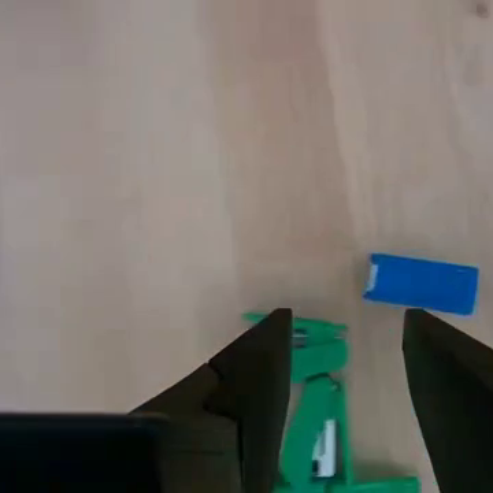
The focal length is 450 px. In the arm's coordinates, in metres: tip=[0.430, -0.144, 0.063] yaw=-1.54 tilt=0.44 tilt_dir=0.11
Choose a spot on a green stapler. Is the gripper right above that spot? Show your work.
Green stapler: pixel (315, 427)
Going straight down, the gripper lands at: (338, 315)
Error right in the image ≈ -0.009 m
Error up in the image ≈ -0.042 m
Image right, in the arm's axes = (cos(yaw), sin(yaw)) = (cos(-1.54), sin(-1.54)) = (0.031, -1.000)
Image up, in the arm's axes = (-sin(yaw), cos(yaw)) = (1.000, 0.031)
Move = error right × image right + error up × image up = -0.009 × (0.031, -1.000) + (-0.042) × (1.000, 0.031) = (-0.042, 0.008) m
Goal = tip + move = (0.430, -0.144) + (-0.042, 0.008) = (0.388, -0.136) m
Length of the move = √((-0.042)² + 0.008²) = 0.043 m
Lined up (within 0.02 m)? 0.043 ≥ 0.02, so no
